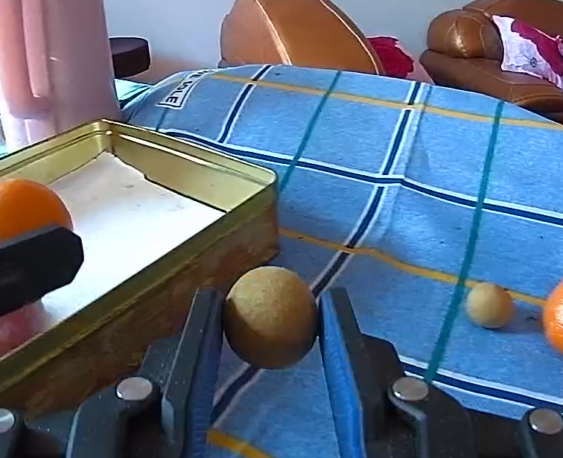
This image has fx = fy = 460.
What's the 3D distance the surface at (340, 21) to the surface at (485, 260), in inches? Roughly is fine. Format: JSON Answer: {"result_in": 47}
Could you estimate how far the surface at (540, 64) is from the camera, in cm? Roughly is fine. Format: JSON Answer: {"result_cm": 194}
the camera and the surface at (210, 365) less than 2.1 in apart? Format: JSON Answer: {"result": false}
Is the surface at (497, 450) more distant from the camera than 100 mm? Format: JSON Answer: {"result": false}
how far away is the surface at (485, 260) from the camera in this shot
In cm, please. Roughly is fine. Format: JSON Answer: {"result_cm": 28}
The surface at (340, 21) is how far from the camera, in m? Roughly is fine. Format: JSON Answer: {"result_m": 1.27}
